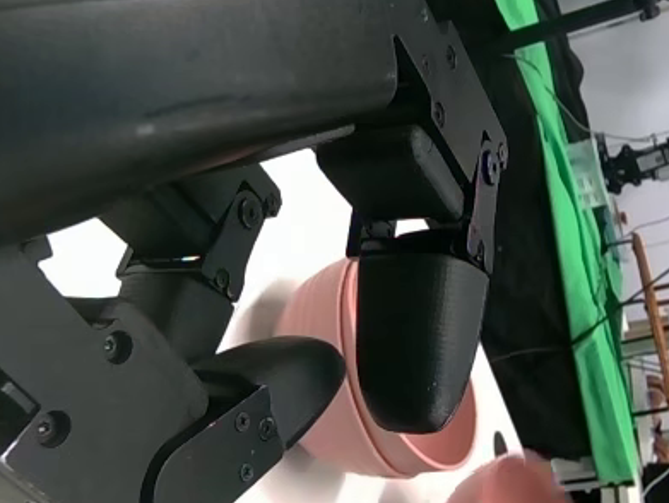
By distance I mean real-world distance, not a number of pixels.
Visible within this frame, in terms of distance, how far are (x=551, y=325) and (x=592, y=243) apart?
0.829 feet

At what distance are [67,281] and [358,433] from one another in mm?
134

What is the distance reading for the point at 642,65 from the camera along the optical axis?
2198 mm

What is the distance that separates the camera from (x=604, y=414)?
1.173m

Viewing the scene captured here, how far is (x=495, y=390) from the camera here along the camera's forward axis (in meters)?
0.781

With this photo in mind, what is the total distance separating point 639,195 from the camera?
2.363m

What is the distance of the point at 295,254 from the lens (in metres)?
0.413

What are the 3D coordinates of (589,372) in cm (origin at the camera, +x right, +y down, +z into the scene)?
(44.4, 21.0, 113.5)

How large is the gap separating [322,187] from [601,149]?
1.178 metres

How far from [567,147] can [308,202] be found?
833 mm

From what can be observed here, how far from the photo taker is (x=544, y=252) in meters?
1.043

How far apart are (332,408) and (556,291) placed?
0.853 m

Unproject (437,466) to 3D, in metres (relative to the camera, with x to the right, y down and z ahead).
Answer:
(0.050, 0.106, 0.326)

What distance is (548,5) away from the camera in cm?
131.4

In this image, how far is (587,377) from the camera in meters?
1.141

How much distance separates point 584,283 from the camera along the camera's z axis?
1073 millimetres

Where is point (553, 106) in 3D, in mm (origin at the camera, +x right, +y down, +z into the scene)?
(361, -239, 1095)
